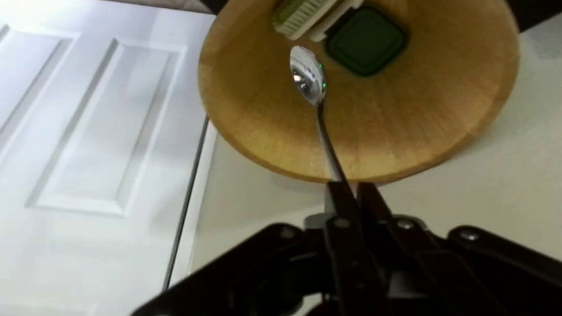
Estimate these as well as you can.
Compute the depth difference, point (31, 29) minus point (497, 149). I need it in metres. about 0.783 metres
Give me the depth of point (28, 83). I need it in metres. about 1.086 metres
Distance from camera: which is greater, point (194, 246) or point (278, 95)? point (194, 246)
If you measured from the camera, would point (375, 155) or point (262, 169) be closer? point (375, 155)
How far is point (497, 149) located from point (262, 169), in metres? about 0.412 metres
What's the as-the-crow-flies distance from point (194, 246) to point (278, 95), in metres? about 0.409 metres
